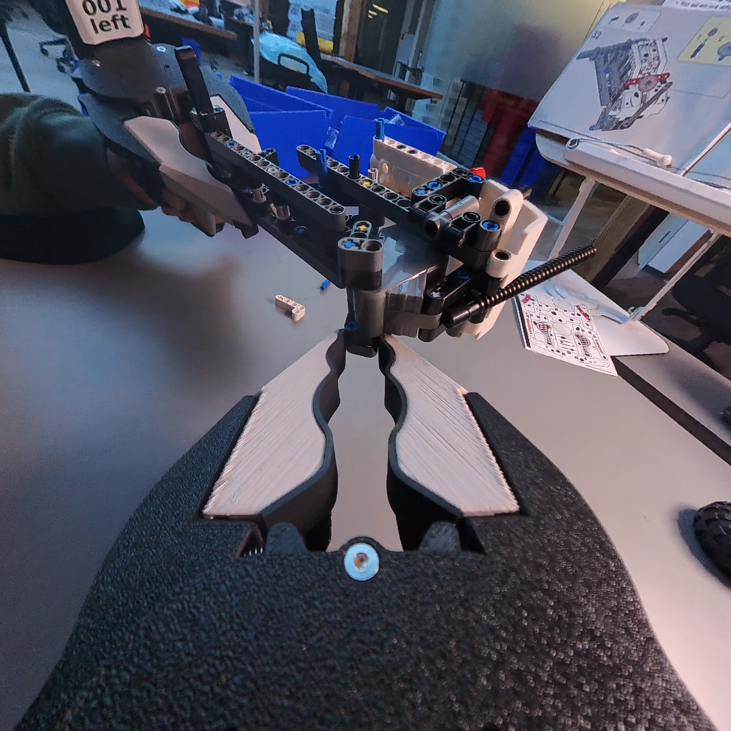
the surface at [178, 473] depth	71 millimeters
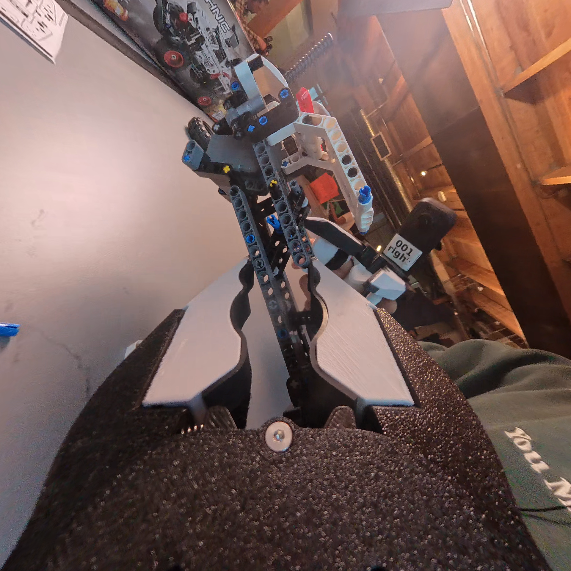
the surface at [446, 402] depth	63 millimeters
